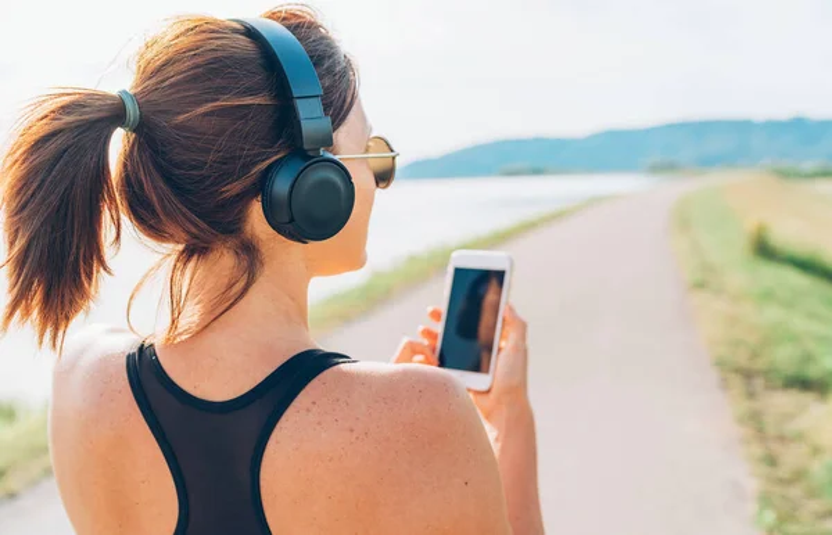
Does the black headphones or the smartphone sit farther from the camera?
the smartphone

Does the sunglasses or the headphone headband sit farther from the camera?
the sunglasses

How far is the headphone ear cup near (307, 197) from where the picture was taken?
approx. 40.6 inches

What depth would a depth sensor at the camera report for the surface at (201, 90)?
approx. 40.1 inches

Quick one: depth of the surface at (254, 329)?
approx. 40.9 inches

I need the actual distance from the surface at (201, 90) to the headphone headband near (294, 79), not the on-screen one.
approx. 2.7 inches

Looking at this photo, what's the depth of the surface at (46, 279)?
approx. 41.6 inches

